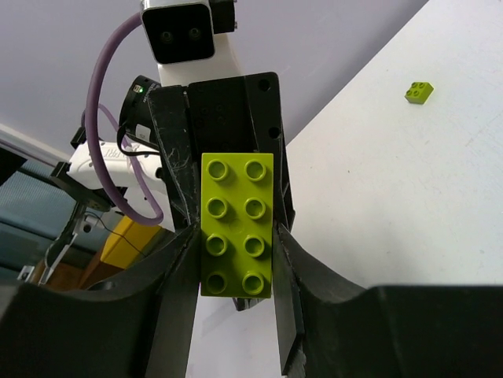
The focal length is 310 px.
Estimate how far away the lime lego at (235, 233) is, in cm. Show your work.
True size ≈ 6.4 cm
Edges: (235, 297), (237, 153)
Apparent size = √((237 - 235)² + (297 - 153)²) = 144 px
Distance = focal length · true size / apparent size = 310 · 6.4 / 144 = 13.8 cm
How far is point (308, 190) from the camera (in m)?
0.690
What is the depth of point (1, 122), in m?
0.753
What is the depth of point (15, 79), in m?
0.691
